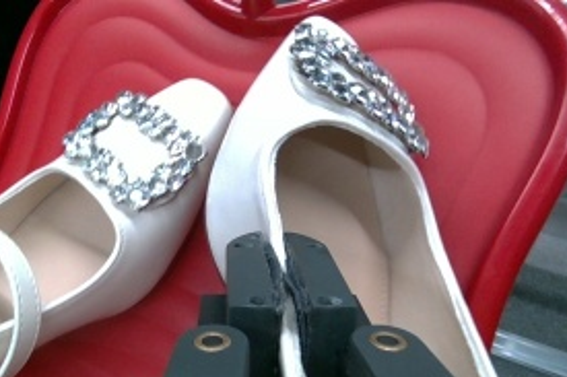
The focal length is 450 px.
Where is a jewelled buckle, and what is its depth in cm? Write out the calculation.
Location: (139, 192)
Edges: (102, 185), (166, 114)
Span in pixels = √((166 - 102)² + (185 - 114)²) = 96 px
Real span ≈ 3.9 cm
Depth = focal length × real span / span in pixels = 450 × 3.9 / 96 = 18.3 cm
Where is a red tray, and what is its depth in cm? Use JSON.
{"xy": [489, 62], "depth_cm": 18.1}
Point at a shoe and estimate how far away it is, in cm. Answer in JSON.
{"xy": [81, 231], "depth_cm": 20.6}
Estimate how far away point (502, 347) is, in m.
1.264
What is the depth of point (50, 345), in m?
0.212
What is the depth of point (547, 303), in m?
1.352
